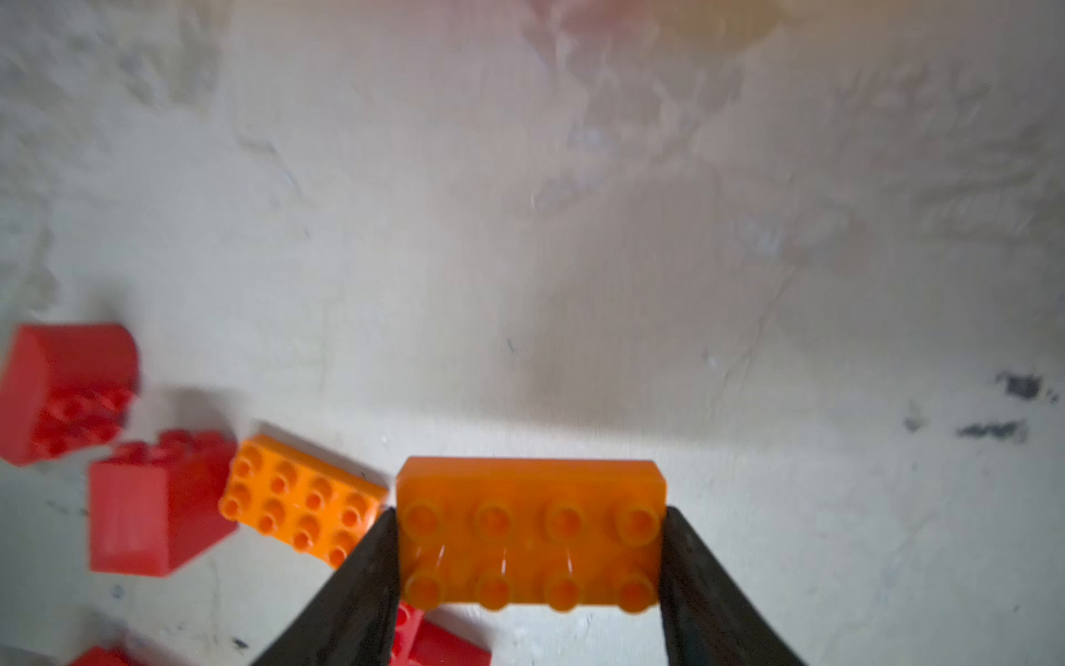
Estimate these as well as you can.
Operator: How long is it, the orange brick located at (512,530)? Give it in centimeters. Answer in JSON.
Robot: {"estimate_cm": 6.0}
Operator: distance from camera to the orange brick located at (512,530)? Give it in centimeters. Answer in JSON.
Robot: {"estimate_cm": 8.6}
